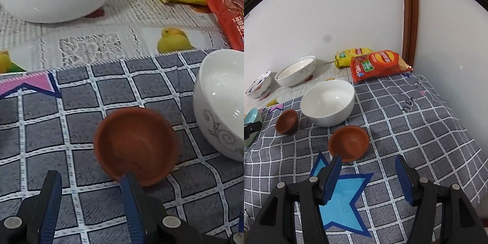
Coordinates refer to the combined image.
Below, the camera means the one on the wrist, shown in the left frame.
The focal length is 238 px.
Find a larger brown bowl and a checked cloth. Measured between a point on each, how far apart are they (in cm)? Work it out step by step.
Larger brown bowl: at (134, 145), depth ≈ 20.9 cm
Checked cloth: at (56, 119), depth ≈ 23.5 cm
Difference in the image plane ≈ 7.7 cm
Depth difference = 23.5 − 20.9 = 2.6 cm
Straight-line distance = √(difference in the image plane² + depth difference²) = √(7.7² + 2.6²) = 8.1 cm
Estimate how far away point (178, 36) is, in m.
0.309
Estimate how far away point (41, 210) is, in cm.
8.4
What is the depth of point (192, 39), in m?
0.312
